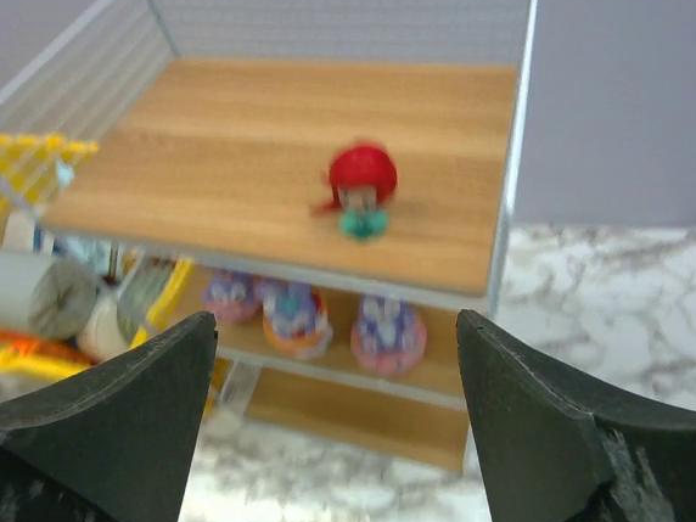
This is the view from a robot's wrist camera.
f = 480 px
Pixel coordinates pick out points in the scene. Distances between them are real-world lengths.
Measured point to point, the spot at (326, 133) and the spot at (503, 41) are 14 centimetres apart.
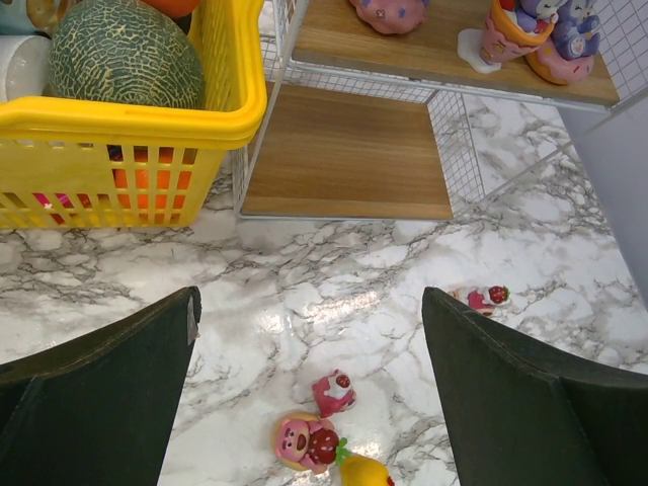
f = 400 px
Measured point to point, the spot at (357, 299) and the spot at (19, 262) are 35 centimetres apart.
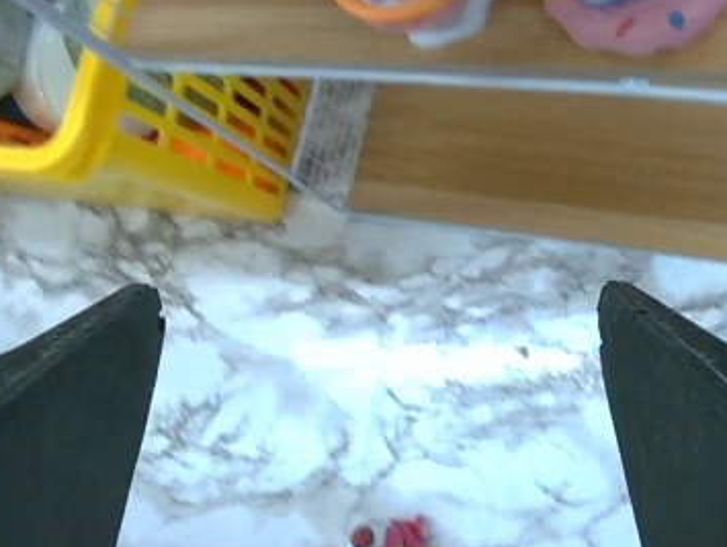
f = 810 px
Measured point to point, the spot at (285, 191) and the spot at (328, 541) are 24 centimetres apart.
